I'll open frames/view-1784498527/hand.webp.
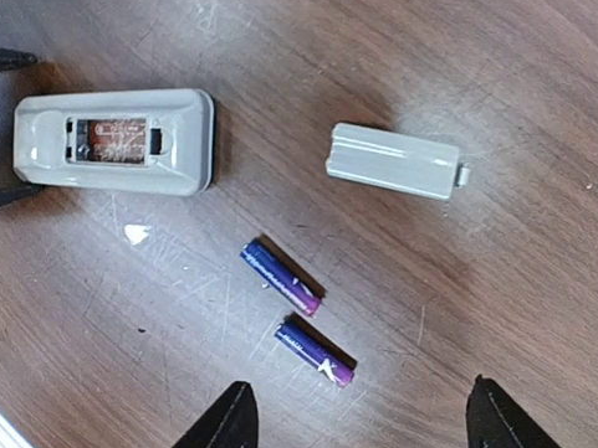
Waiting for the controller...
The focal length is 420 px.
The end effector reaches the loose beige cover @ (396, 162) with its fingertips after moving 2 centimeters right, 2 centimeters up and 11 centimeters forward.
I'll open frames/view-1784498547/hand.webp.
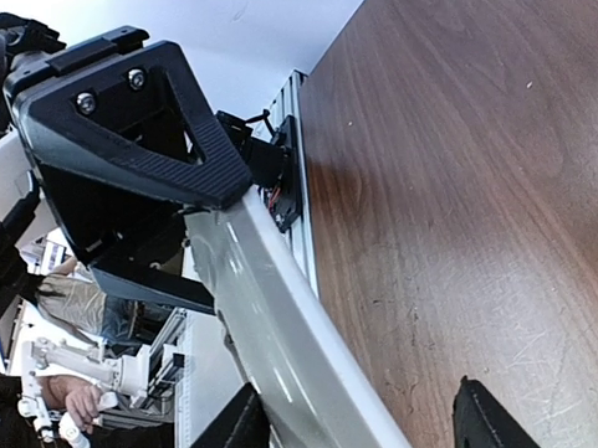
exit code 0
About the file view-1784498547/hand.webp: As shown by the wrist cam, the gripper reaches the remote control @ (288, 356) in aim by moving up.
